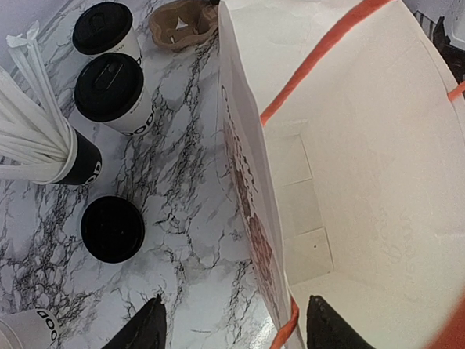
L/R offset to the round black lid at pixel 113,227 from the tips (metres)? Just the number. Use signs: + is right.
-0.167
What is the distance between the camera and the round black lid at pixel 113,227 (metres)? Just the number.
0.335
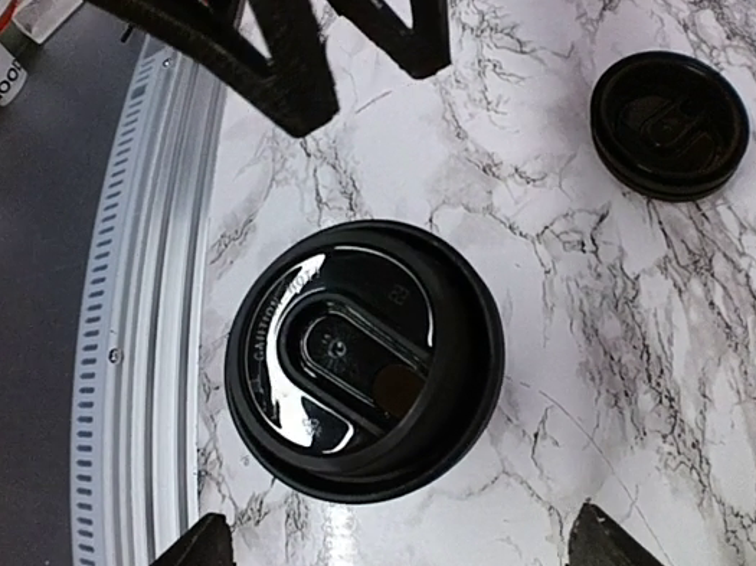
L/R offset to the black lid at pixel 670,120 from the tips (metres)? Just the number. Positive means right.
+0.155
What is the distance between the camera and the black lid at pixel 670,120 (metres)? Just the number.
0.241
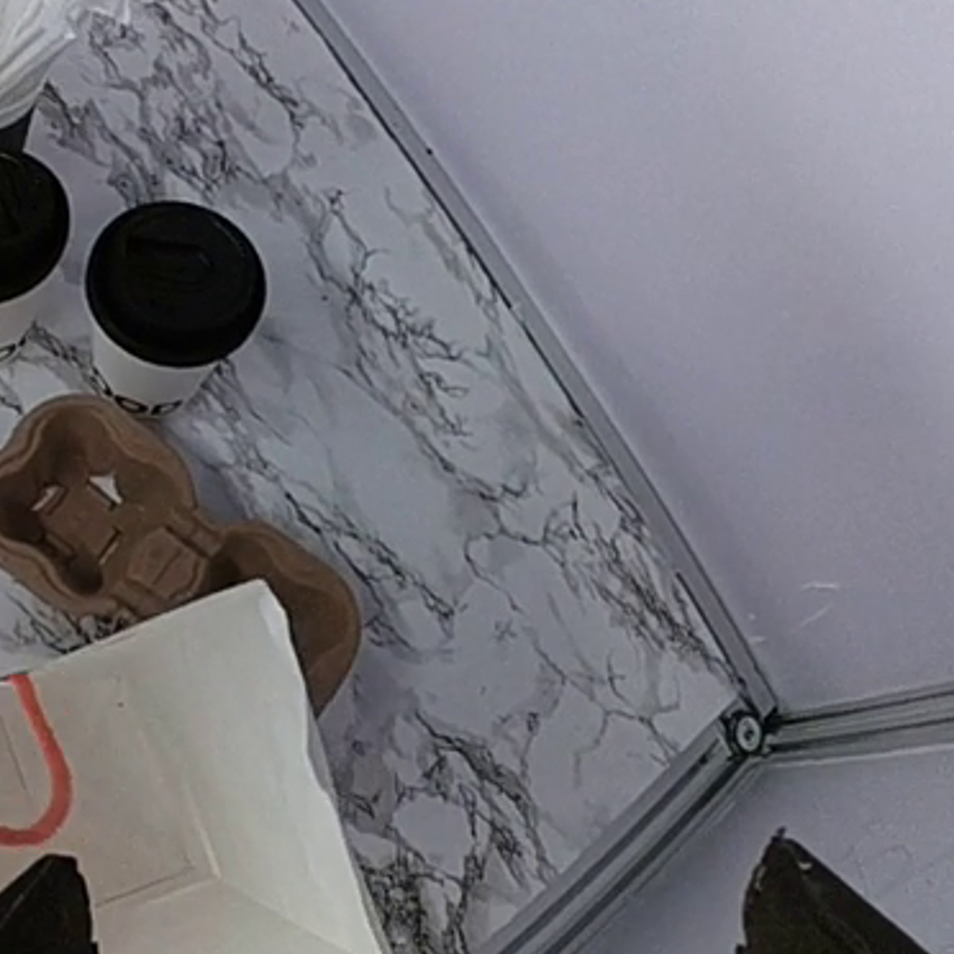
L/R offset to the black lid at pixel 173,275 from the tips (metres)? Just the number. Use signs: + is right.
-0.112
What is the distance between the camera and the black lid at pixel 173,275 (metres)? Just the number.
0.400
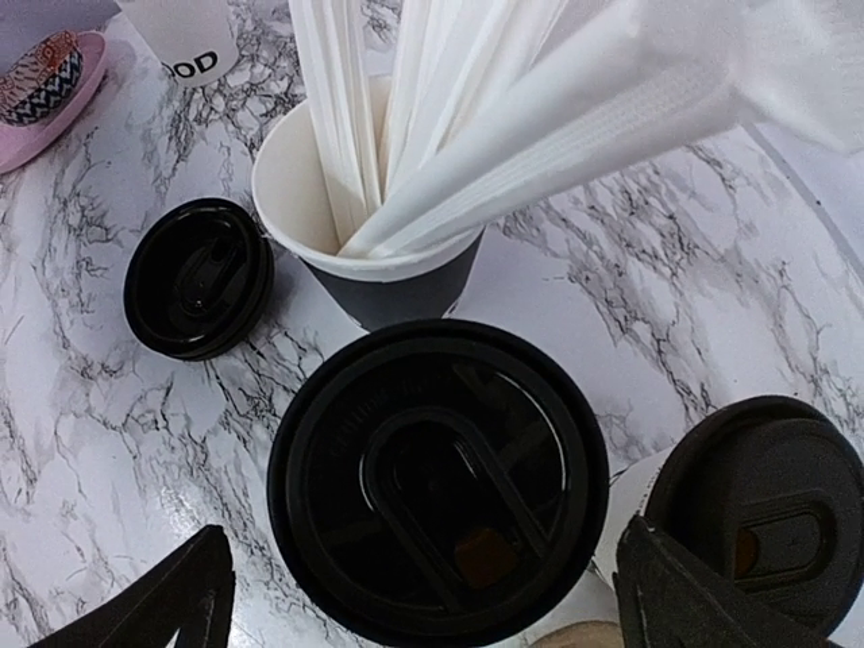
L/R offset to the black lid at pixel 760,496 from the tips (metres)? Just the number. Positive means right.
+0.088
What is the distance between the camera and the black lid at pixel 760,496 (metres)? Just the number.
0.094
